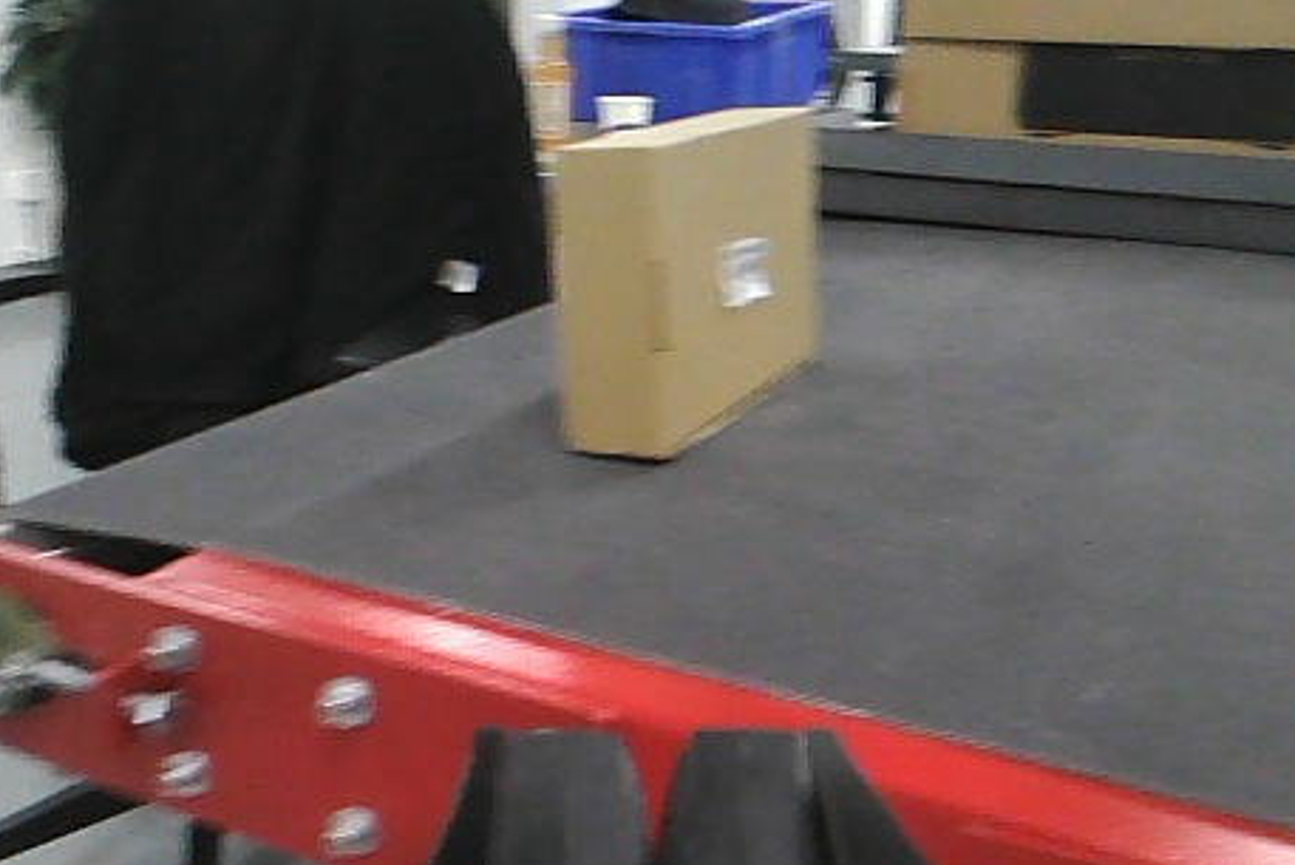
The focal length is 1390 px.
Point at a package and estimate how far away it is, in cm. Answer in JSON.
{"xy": [687, 285], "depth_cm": 68.3}
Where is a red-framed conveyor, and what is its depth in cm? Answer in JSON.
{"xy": [1109, 526], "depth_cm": 61.5}
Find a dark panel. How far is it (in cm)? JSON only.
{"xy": [1171, 95], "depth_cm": 124.6}
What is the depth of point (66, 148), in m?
1.146
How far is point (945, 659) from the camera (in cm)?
49.6
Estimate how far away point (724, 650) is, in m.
0.500
